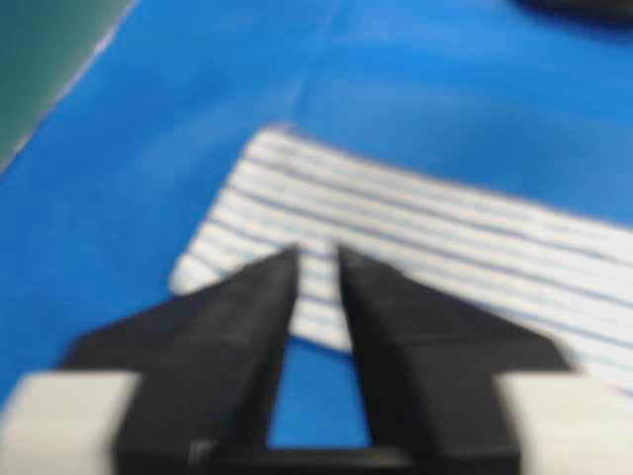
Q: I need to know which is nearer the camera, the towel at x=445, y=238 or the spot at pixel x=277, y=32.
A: towel at x=445, y=238
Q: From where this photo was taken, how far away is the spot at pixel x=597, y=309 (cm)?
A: 35.4
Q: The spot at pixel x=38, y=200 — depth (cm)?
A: 40.1
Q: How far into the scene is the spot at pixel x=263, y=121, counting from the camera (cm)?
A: 45.3
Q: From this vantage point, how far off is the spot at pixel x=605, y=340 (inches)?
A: 13.4
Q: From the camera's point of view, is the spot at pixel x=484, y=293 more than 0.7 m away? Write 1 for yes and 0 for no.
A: 0
